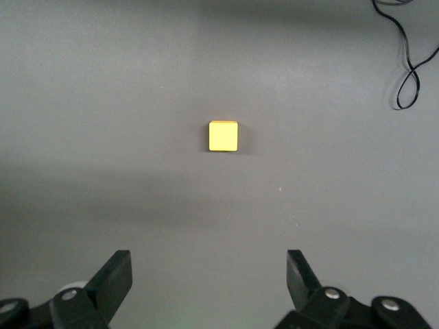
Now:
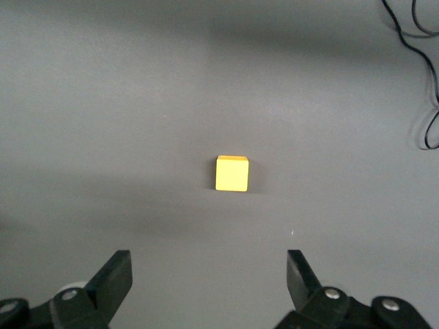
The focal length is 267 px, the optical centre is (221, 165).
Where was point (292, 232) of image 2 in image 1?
[280, 189]
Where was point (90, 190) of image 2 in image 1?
[98, 156]
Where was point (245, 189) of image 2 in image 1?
[235, 149]
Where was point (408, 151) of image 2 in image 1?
[383, 111]
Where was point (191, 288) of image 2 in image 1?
[192, 242]
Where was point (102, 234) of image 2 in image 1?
[111, 196]
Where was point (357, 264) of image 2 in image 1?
[338, 216]
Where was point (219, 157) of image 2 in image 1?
[212, 122]
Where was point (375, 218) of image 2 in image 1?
[354, 174]
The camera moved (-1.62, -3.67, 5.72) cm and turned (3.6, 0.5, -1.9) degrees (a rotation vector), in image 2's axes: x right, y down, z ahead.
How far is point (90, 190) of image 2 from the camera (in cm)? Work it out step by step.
In image 1: (98, 156)
Lens distortion: small
Without the rotation = (98, 156) rotated by (-3.6, -0.5, 1.9) degrees = (95, 169)
Parallax in y = 169 - 190 = -21 px
Pixels from centre = 169 - 165 = 4 px
Depth = (focal length * move down - pixels from centre * move ahead) / parallax = (267 * (-3.67) - 4 * 5.72) / (-21) = (-979.89 - 22.88) / (-21) = -1002.77 / (-21) = 47.8 cm
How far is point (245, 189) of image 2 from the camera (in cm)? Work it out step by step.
In image 1: (235, 149)
Lens distortion: small
Without the rotation = (235, 149) rotated by (-3.6, -0.5, 1.9) degrees = (233, 166)
Parallax in y = 166 - 189 = -23 px
Pixels from centre = 166 - 165 = 1 px
Depth = (focal length * move down - pixels from centre * move ahead) / parallax = (267 * (-3.67) - 1 * 5.72) / (-23) = (-979.89 - 5.72) / (-23) = -985.61 / (-23) = 42.9 cm
